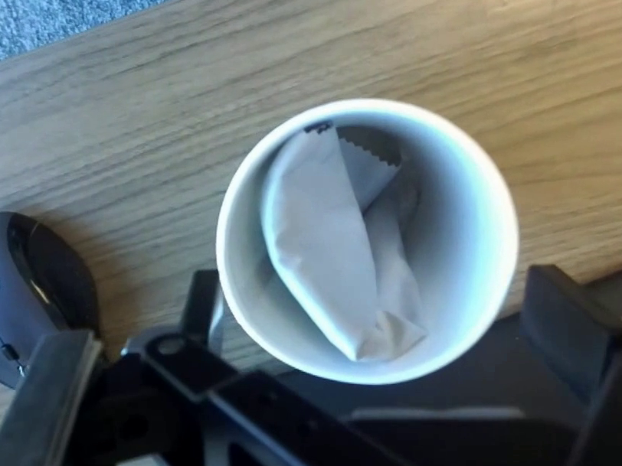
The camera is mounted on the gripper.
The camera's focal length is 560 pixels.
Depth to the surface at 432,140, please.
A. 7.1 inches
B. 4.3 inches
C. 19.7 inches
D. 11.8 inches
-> A. 7.1 inches
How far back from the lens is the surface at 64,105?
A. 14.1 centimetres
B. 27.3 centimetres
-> B. 27.3 centimetres
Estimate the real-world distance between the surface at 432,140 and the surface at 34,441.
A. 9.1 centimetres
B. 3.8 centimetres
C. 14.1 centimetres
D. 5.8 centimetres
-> C. 14.1 centimetres
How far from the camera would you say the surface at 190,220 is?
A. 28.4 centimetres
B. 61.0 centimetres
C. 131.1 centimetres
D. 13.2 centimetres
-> A. 28.4 centimetres
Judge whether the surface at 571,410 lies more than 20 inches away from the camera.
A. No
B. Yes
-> A. No
